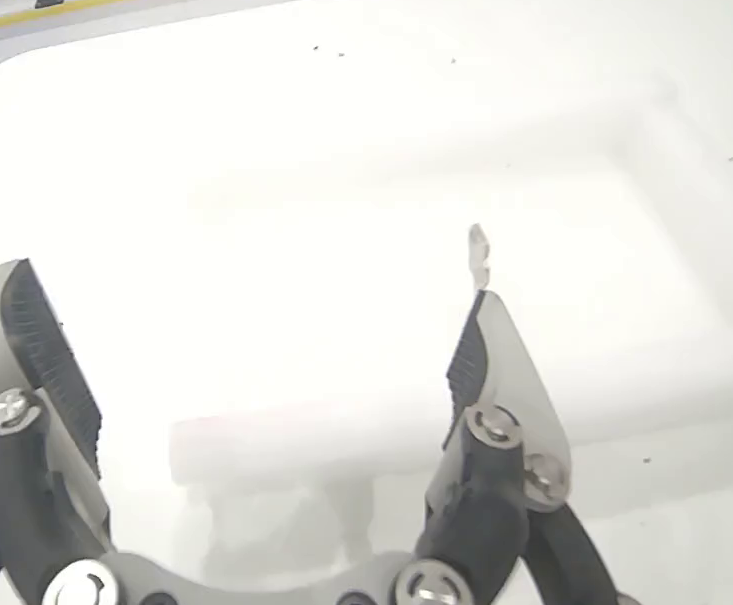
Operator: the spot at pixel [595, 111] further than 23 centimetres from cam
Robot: Yes
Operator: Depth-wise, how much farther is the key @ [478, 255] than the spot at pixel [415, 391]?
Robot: 4.3 centimetres
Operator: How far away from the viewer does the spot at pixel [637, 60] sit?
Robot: 34.0 centimetres
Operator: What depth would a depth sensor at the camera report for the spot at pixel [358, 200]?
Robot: 24.3 centimetres
